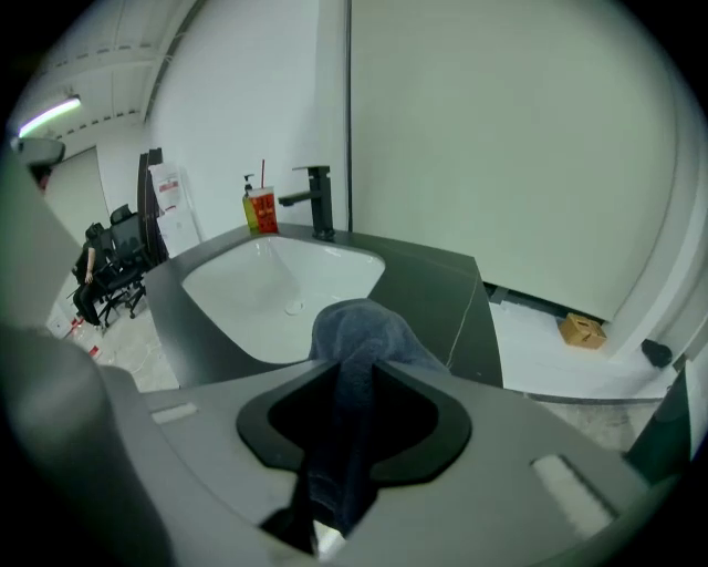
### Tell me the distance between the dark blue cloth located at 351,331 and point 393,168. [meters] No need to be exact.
0.63

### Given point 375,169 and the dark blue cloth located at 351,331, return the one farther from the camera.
point 375,169

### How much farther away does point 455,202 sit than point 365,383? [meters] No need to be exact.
0.41

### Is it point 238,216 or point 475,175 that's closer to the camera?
point 475,175

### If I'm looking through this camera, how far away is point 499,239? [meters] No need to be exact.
0.49

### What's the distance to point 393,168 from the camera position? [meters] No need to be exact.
0.53

